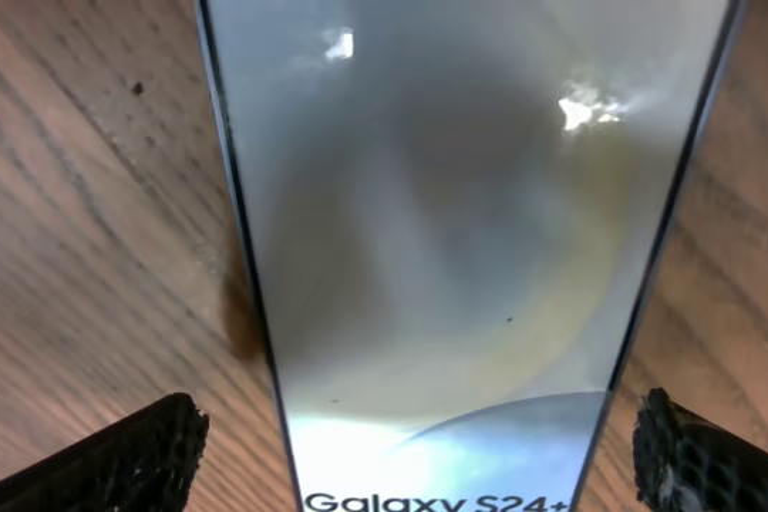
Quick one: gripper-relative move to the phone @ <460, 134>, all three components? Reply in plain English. Move 0.006 m right, 0.058 m up and 0.003 m forward.
